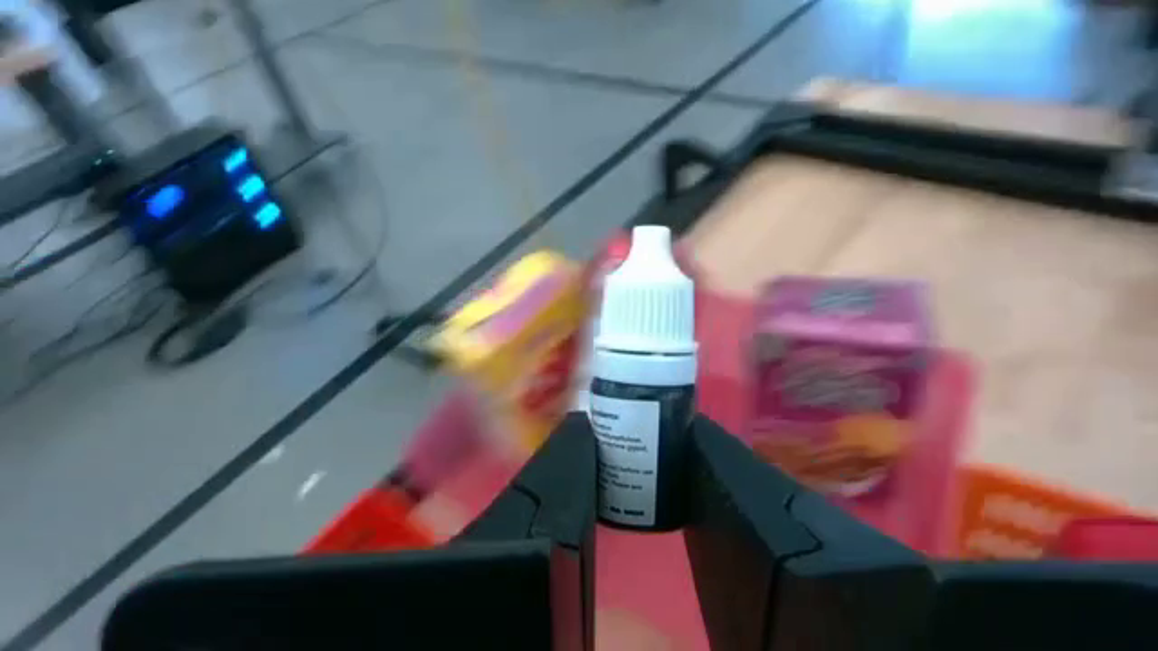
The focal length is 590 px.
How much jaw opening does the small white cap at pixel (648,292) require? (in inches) 0.6 inches.
